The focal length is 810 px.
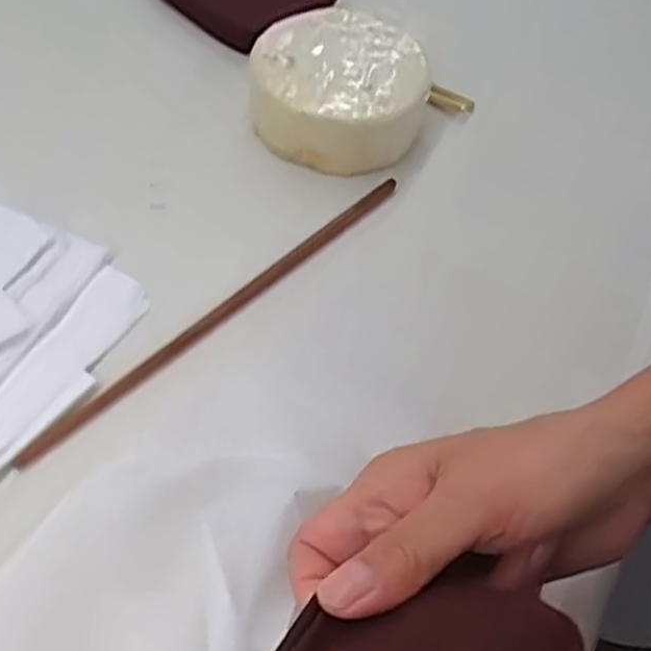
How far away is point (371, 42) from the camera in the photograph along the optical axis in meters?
0.47

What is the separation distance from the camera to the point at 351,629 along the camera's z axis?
23.3 cm

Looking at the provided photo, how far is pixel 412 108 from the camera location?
43.5 cm

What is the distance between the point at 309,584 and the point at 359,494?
0.112 feet

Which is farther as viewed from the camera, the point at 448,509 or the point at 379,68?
the point at 379,68

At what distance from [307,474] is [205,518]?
4.5 cm

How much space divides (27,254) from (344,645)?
251 millimetres

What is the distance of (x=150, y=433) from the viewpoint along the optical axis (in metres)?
0.32

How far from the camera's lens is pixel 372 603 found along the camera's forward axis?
23.6 cm

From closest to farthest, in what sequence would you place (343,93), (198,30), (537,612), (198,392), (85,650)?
(537,612), (85,650), (198,392), (343,93), (198,30)

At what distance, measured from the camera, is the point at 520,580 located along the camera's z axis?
25.4 cm

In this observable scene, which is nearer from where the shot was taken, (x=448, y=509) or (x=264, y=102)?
(x=448, y=509)

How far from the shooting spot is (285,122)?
443mm

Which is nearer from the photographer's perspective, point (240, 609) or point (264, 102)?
point (240, 609)

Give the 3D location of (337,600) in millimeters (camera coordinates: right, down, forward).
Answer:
(4, 84, 239)

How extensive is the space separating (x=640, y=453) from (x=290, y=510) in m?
0.12

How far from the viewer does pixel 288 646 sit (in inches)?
9.24

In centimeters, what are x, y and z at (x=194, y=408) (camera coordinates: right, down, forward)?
(-5.5, 3.5, 33.4)

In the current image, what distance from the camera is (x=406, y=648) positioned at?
221mm

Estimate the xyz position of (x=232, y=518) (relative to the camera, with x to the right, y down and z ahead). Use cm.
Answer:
(-3.2, 6.8, 27.6)

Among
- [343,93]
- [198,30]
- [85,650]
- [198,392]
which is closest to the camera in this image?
[85,650]

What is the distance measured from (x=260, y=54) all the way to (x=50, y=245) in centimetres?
16.0

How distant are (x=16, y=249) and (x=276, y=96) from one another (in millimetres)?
157
